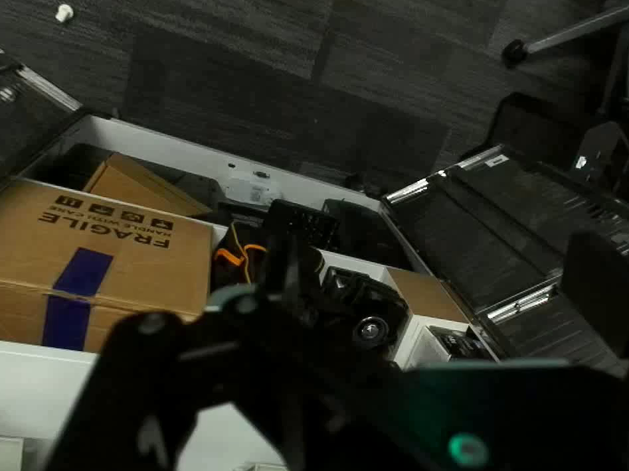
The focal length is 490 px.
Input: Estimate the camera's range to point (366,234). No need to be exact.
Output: 1.13 metres.
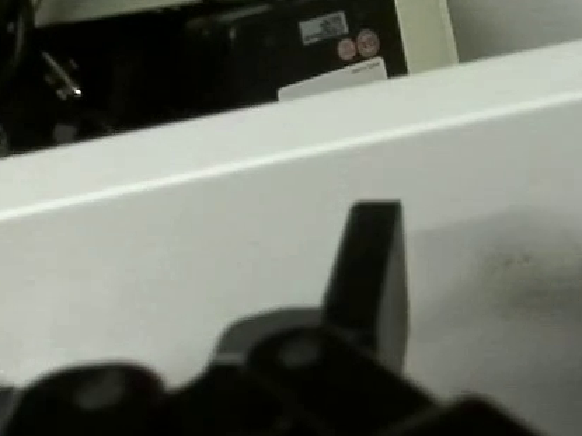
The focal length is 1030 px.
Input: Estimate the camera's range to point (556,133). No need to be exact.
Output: 0.17 metres.
